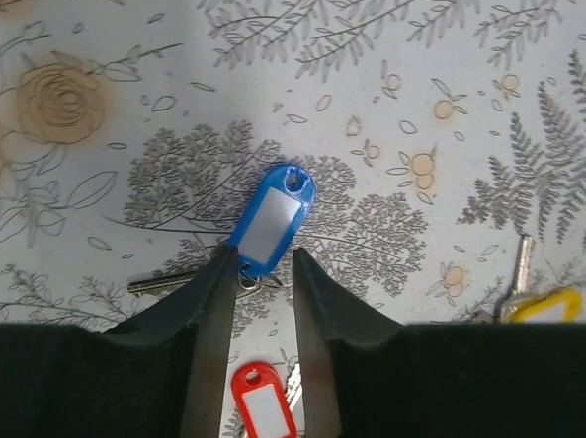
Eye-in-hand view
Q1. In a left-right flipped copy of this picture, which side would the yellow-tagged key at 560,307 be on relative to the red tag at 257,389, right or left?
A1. Left.

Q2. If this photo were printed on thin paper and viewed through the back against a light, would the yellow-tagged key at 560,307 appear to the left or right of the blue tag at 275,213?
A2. Left.

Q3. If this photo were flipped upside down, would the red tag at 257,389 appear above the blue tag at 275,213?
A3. Yes.

